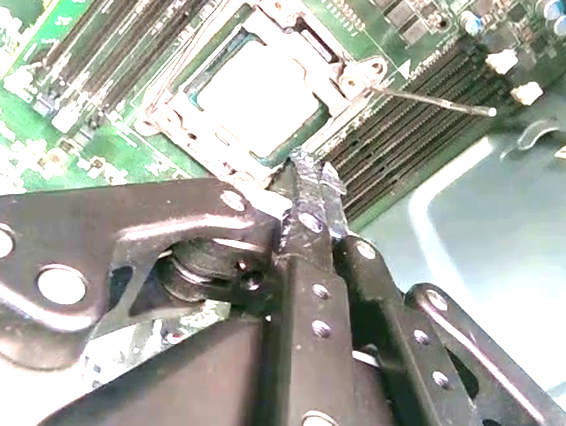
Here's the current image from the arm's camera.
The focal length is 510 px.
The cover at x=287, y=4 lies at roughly 8 inches from the camera.
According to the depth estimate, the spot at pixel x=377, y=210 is 11 inches from the camera.
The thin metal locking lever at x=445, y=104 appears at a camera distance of 9 inches.
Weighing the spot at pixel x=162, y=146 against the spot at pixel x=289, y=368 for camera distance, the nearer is the spot at pixel x=289, y=368.
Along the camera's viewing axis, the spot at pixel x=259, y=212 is 5 inches out.
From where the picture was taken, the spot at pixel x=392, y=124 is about 10 inches away.
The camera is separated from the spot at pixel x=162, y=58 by 9 inches.
